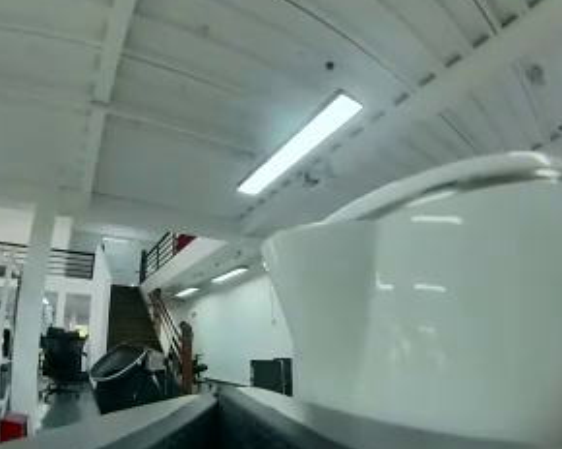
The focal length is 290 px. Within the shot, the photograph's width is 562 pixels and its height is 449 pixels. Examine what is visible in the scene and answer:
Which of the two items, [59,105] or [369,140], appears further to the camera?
[369,140]

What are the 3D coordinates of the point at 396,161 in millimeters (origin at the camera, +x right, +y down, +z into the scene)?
(1127, -616, 2861)

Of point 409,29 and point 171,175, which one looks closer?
point 409,29

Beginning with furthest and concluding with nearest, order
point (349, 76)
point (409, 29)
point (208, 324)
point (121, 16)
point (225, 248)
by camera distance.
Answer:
point (208, 324)
point (225, 248)
point (349, 76)
point (409, 29)
point (121, 16)

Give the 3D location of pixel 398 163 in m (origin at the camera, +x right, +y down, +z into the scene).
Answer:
(1.154, -0.602, 2.882)

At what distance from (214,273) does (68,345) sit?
283.7cm

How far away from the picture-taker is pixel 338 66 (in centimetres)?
176.9

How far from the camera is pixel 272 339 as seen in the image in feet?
14.57

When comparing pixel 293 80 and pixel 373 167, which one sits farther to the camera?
pixel 373 167

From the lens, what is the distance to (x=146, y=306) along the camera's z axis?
16.556 feet

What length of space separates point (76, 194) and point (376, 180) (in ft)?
10.39

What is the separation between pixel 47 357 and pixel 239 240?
3.62 meters

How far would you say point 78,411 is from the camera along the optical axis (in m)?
2.50

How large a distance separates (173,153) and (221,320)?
3757mm

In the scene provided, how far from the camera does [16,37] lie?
1070 millimetres

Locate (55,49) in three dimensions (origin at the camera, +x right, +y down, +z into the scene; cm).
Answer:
(-121.2, -106.0, 123.4)

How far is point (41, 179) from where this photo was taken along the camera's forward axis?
223.3 centimetres

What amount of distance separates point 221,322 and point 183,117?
13.704 feet

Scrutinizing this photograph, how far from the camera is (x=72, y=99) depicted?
5.028 ft

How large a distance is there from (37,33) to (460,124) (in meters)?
3.09

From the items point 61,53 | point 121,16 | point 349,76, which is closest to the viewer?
point 121,16

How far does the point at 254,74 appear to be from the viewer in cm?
174.6

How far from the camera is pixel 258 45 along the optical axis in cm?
156.2
